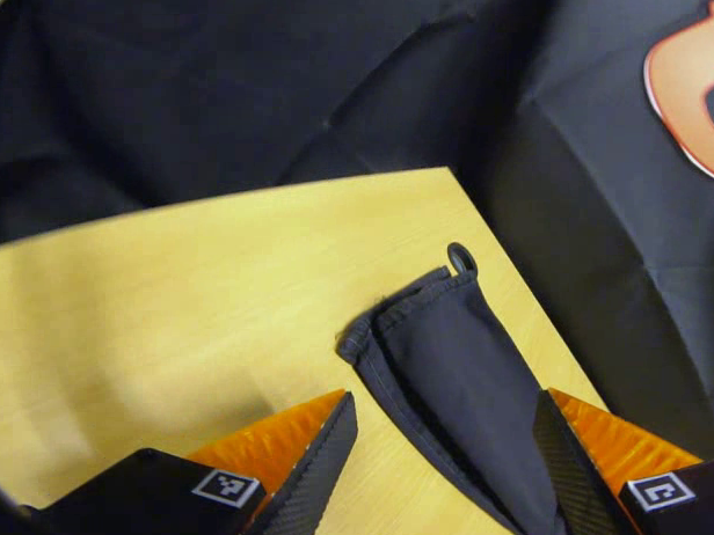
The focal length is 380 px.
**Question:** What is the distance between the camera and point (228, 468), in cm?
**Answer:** It's roughly 9.0cm from the lens.

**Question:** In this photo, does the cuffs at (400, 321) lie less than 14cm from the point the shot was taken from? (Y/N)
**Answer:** N.

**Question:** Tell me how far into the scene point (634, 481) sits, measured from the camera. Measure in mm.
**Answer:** It's 56mm away.

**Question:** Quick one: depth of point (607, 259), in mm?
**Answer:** Its depth is about 447mm.

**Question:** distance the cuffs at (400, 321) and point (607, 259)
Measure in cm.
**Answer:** Looks like 36.9cm.

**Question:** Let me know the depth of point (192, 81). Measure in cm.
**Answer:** Point (192, 81) sits about 48.1cm away.

